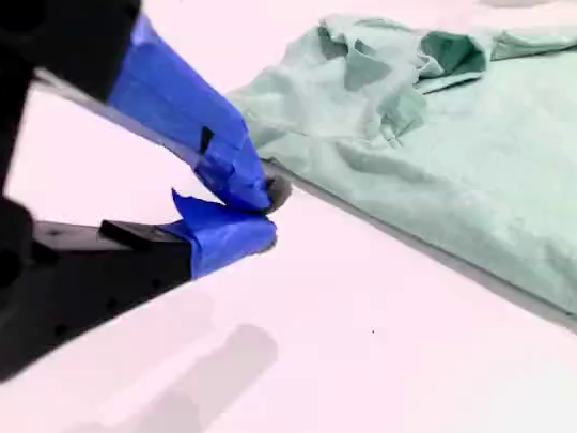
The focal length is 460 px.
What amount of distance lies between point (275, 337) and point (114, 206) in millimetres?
115

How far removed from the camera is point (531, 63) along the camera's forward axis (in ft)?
0.866

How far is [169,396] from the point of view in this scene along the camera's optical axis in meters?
0.146

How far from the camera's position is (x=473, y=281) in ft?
0.521

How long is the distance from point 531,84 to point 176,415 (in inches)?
9.55

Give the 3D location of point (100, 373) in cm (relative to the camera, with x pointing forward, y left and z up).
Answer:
(15.7, 6.0, -5.6)

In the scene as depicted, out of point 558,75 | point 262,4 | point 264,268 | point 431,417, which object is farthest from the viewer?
point 262,4

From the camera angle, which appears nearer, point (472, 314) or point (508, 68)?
point (472, 314)

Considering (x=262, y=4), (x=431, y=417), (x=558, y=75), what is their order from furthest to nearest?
(x=262, y=4)
(x=558, y=75)
(x=431, y=417)

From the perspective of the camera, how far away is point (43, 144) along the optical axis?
0.940 feet

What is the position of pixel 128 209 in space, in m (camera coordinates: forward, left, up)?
(0.222, 0.073, 0.004)

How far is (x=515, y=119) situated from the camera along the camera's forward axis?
0.729ft

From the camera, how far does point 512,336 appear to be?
0.141 m

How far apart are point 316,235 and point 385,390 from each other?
0.248 feet

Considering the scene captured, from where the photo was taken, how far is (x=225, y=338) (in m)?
0.158

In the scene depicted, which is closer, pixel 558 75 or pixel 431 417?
pixel 431 417

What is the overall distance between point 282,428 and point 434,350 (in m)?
0.052

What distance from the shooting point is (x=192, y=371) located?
15.1 cm

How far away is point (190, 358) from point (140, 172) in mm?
127

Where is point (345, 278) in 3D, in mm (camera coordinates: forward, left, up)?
(169, -21, -25)

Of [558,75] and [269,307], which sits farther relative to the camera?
[558,75]

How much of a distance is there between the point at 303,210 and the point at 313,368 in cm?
8.2

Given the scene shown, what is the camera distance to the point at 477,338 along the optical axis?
0.466 ft
